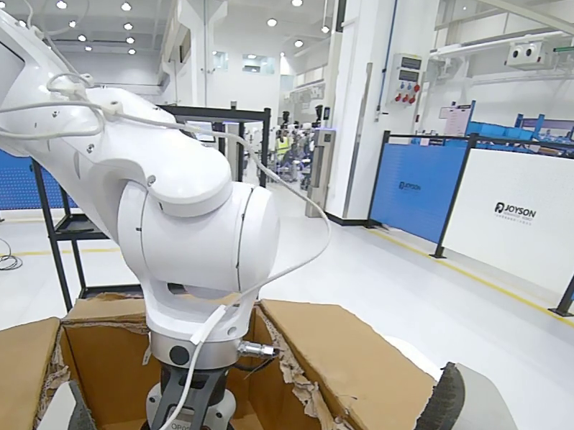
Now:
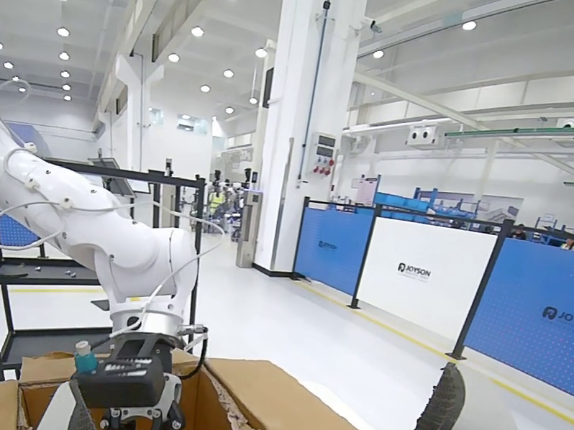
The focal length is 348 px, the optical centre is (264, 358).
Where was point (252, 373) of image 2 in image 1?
[315, 317]
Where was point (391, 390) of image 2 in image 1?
[476, 349]
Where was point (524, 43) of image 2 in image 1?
out of view
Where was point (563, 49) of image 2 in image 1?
out of view
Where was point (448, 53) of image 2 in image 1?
out of view
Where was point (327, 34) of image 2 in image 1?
out of view
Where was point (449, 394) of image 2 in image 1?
on the gripper
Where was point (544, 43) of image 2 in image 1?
out of view
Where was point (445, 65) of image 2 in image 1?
out of view
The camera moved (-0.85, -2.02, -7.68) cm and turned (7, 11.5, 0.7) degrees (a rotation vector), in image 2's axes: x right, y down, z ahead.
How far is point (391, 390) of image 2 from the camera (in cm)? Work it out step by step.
In image 1: (476, 349)
Lens distortion: too large to triangulate
Estimated depth ≈ 224.9 cm
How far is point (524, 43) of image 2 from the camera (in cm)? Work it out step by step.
In image 1: out of view, so can't triangulate
Estimated depth ≈ 336.6 cm
